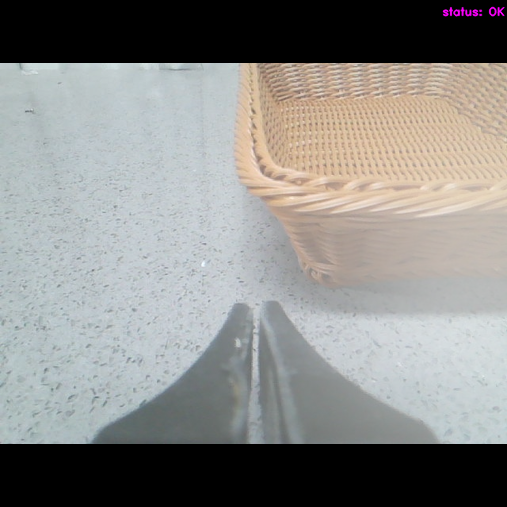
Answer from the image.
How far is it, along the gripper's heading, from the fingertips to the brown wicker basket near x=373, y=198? 0.034 m
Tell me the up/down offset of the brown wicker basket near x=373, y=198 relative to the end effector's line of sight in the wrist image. Up 0.037 m
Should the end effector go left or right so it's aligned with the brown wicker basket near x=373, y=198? Right
